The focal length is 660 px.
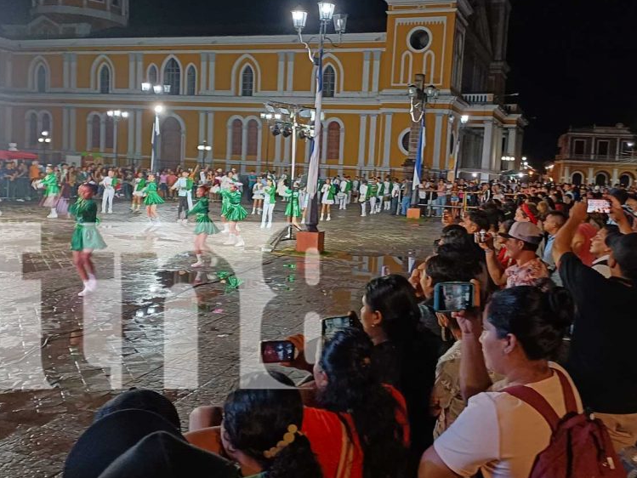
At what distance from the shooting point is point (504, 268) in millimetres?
5754

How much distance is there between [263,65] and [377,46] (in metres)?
8.33

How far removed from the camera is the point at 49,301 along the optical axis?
853cm

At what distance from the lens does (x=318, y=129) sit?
541 inches

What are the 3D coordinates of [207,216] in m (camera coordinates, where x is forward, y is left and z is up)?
(13.11, 2.18, 0.44)

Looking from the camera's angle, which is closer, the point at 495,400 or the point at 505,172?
the point at 495,400

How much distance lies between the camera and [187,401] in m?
5.23

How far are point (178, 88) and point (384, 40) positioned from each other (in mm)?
15739

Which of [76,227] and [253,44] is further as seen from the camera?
[253,44]

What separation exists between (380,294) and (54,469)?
2504mm

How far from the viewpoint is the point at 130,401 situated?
69.2 inches

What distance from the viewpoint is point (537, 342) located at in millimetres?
2071

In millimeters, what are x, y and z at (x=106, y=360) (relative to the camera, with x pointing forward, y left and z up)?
(6180, 1959, -1122)

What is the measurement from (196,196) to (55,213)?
27.6 feet

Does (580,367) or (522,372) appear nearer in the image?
(522,372)

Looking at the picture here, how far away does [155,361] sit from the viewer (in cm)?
618

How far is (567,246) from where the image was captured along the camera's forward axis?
12.0 feet

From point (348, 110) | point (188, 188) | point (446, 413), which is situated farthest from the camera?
point (348, 110)

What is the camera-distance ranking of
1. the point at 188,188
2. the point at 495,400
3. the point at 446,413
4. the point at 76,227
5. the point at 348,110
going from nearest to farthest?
the point at 495,400, the point at 446,413, the point at 76,227, the point at 188,188, the point at 348,110

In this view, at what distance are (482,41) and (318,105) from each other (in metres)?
42.2

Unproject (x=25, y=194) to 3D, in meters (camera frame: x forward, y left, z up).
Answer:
(25.47, 11.10, 1.70)

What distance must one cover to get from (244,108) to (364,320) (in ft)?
148

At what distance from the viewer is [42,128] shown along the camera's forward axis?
5181cm
